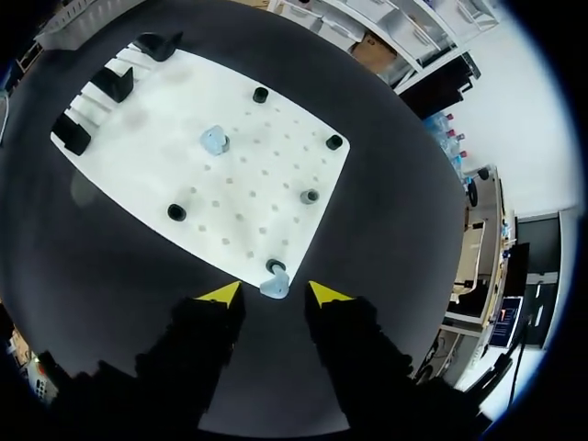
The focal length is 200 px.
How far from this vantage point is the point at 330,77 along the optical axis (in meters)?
0.19

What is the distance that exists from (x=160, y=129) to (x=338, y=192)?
6.56 inches

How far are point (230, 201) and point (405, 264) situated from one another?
216 mm

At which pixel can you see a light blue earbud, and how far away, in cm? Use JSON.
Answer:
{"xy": [274, 286], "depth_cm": 11.3}

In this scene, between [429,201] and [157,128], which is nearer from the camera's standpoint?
[157,128]

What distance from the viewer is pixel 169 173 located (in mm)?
124

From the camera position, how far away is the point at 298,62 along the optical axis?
18.0 cm

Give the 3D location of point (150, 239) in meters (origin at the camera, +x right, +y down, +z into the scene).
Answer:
(-0.098, 0.018, 0.120)

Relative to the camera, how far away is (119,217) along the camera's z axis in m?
0.11

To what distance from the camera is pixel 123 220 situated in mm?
113

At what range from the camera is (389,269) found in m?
0.19

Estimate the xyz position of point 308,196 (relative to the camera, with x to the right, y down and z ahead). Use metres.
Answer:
(0.021, -0.015, 0.153)

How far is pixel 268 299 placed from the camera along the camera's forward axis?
0.476ft

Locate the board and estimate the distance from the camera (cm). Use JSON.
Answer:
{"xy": [139, 156], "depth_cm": 11.6}

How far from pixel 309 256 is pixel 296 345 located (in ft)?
0.28

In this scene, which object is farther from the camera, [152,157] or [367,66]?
[367,66]

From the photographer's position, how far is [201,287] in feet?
0.42

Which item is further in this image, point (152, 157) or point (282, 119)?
point (282, 119)

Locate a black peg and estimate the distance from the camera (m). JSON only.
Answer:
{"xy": [276, 266], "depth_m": 0.133}

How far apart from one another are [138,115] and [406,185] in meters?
0.31
